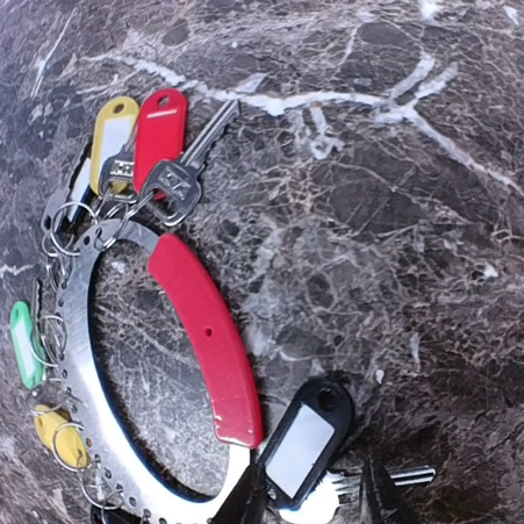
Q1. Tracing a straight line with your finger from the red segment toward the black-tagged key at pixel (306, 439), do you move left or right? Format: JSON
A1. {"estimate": "right"}

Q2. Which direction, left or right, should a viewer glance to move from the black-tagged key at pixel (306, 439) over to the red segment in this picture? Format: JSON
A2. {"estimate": "left"}

